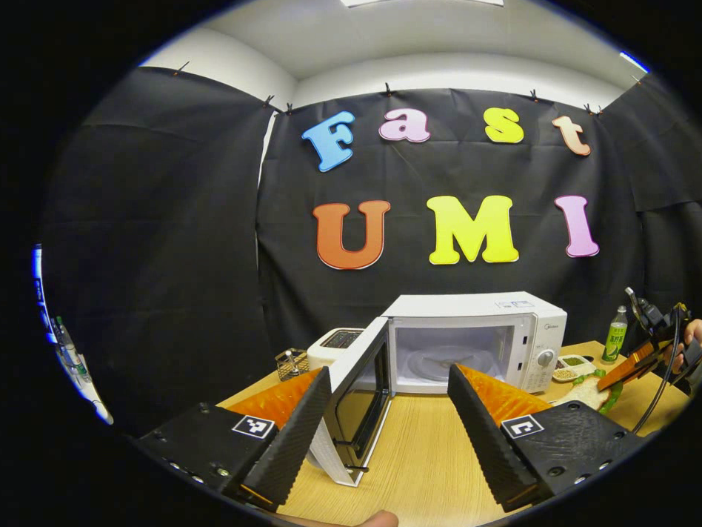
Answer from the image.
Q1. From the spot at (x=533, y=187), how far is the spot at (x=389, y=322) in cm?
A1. That's roughly 82.1 centimetres.

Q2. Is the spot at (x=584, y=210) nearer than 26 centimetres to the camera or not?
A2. no

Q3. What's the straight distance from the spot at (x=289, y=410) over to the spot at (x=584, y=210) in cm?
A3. I get 110.3 centimetres.

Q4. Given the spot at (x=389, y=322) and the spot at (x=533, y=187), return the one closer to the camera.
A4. Looks like the spot at (x=389, y=322).

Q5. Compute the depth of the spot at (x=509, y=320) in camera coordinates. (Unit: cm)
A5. It's roughly 36.7 centimetres from the lens.

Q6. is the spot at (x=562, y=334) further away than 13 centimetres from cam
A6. yes

